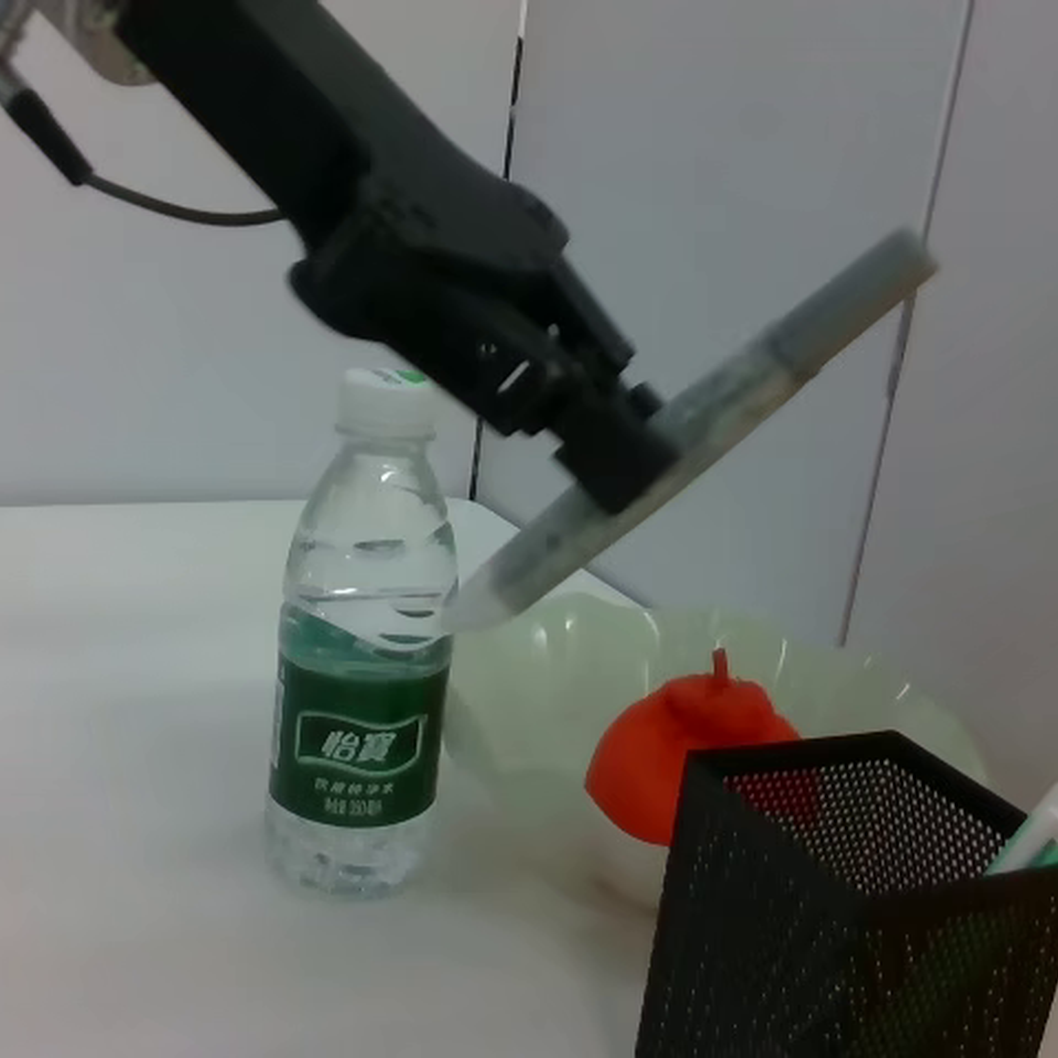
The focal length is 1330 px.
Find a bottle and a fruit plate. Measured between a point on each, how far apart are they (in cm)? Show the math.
Bottle: pixel (371, 567), depth ≈ 43.2 cm
Fruit plate: pixel (543, 682), depth ≈ 58.7 cm
Offset across the image ≈ 7.9 cm
Depth offset = 58.7 - 43.2 = 15.5 cm
Distance = √(offset across the image² + depth offset²) = √(7.9² + 15.5²) = 17.4 cm
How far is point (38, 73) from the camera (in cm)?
77.7
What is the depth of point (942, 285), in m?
0.586
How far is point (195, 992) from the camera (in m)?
0.403
